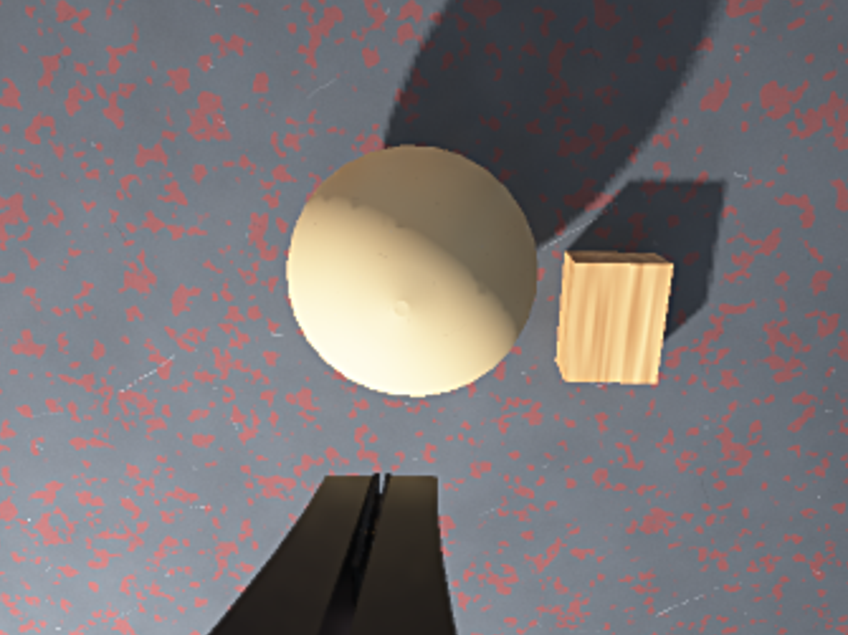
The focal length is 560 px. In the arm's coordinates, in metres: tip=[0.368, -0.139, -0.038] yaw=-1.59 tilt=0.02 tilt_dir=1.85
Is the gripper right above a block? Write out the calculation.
Block: at (613, 317)
Spot straight below the gripper: (411, 370)
Error right in the picture: about 0.059 m
Error up in the picture: about 0.000 m
Picture right, in the arm's axes = (cos(yaw), sin(yaw)) = (cos(-1.59), sin(-1.59)) = (-0.019, -1.000)
Picture up, in the arm's axes = (-sin(yaw), cos(yaw)) = (1.000, -0.019)
Move = error right * picture right + error up * picture up = 0.059 * (-0.019, -1.000) + 0.000 * (1.000, -0.019) = (-0.001, -0.059) m
New position = tip + move = (0.368, -0.139) + (-0.001, -0.059) = (0.367, -0.198) m
Distance to move = sqrt((-0.001)^2 + (-0.059)^2) = 0.059 m
Lined up (within 0.02 m)? 0.059 >= 0.02, so no
